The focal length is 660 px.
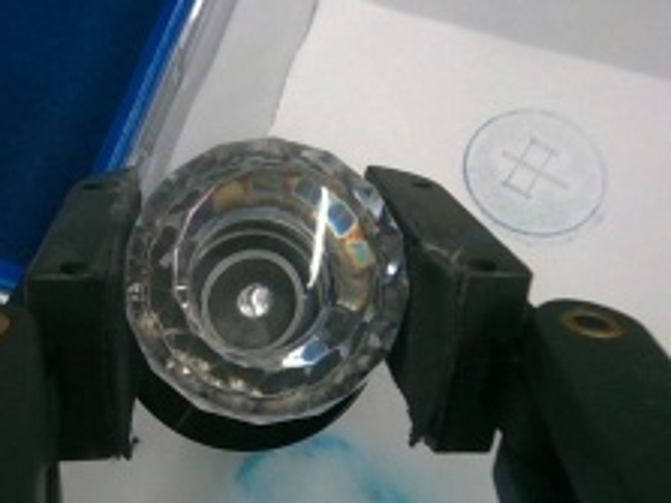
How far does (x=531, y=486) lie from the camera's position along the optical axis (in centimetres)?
7.9

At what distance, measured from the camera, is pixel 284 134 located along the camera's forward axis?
0.640 ft

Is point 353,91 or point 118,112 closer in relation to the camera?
point 118,112

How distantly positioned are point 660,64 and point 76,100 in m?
0.17

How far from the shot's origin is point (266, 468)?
0.550ft

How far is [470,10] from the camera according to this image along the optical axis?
214 millimetres

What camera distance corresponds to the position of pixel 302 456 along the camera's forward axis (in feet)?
0.56

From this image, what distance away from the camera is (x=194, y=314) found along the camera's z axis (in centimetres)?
9.3

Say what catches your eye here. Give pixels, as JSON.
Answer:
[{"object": "clear stamp", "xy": [266, 278]}]

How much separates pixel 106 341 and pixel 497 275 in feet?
0.16

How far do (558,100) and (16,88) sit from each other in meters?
0.16

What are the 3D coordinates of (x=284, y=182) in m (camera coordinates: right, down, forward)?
(-0.008, -0.011, 0.100)

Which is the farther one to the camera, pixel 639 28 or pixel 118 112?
pixel 639 28

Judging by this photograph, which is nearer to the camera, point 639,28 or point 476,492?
point 476,492

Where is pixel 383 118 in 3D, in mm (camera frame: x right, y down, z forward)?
(13, -39, 200)

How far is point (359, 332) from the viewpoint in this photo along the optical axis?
0.312ft

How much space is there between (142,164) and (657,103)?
0.497 feet

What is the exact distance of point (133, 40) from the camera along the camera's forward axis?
183 millimetres
